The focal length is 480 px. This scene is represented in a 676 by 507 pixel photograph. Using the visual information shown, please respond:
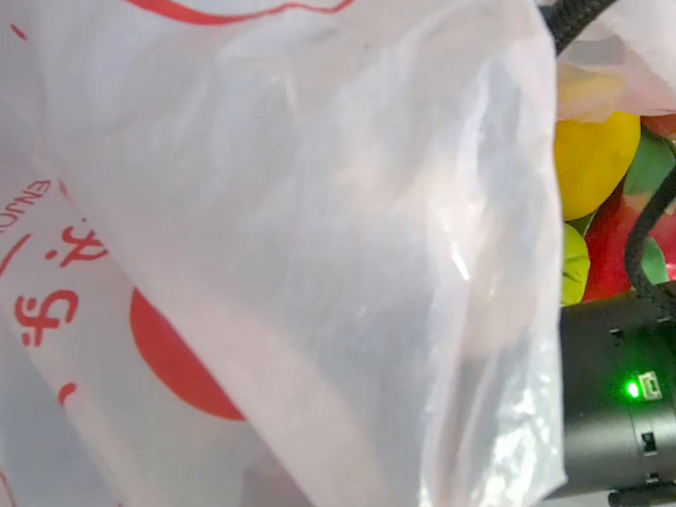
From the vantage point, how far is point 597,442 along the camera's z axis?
121 millimetres

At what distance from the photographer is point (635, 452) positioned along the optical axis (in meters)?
0.118

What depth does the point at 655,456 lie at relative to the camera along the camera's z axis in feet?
0.384

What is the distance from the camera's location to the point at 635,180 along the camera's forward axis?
0.281 m

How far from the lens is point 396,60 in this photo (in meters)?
0.080

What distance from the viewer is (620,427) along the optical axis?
0.120 m

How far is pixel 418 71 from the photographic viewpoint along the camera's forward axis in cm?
7.8

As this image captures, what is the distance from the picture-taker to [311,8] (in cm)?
9.3
